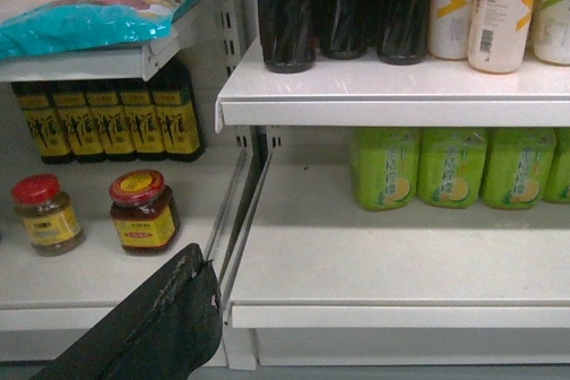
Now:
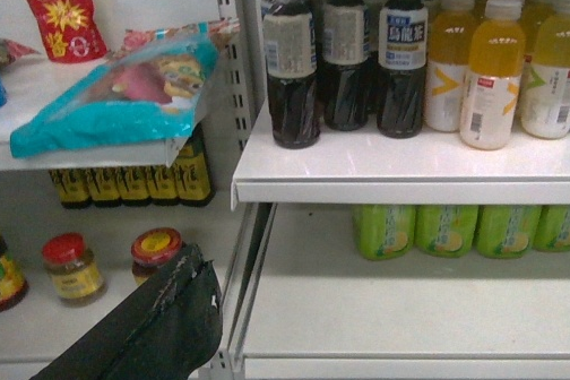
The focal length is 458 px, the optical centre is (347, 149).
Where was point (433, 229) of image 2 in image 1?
[437, 175]
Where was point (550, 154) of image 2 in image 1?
[566, 78]
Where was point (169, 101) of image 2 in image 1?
[146, 7]
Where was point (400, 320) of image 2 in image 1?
[402, 268]
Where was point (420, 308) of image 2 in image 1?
[423, 256]
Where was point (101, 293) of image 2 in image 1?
[78, 241]
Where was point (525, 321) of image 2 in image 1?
[537, 269]
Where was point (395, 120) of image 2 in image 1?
[397, 45]
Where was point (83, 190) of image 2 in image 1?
[63, 143]
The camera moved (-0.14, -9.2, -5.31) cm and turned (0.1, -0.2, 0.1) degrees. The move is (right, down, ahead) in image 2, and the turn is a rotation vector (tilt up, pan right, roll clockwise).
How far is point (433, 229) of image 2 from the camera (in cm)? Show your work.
Match in image 1: (437, 175)
Lens distortion: small
Corrected for the turn = (437, 175) rotated by (-0.1, 0.2, -0.1) degrees = (439, 176)
Shift in y = 176 - 229 = -53 px
Pixels from centre = 176 - 149 = 27 px
Depth = (focal length * move down - pixels from centre * move ahead) / shift = (458 * (-9.2) - 27 * (-5.31)) / (-53) = (-4213.6 - (-143.37)) / (-53) = -4070.23 / (-53) = 76.8 cm
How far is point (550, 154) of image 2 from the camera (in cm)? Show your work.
Match in image 1: (566, 78)
Lens distortion: small
Corrected for the turn = (566, 78) rotated by (-0.1, 0.2, -0.1) degrees = (568, 78)
Shift in y = 78 - 154 = -76 px
Pixels from centre = 78 - 149 = -71 px
Depth = (focal length * move down - pixels from centre * move ahead) / shift = (458 * (-9.2) - (-71) * (-5.31)) / (-76) = (-4213.6 - 377.01) / (-76) = -4590.61 / (-76) = 60.4 cm
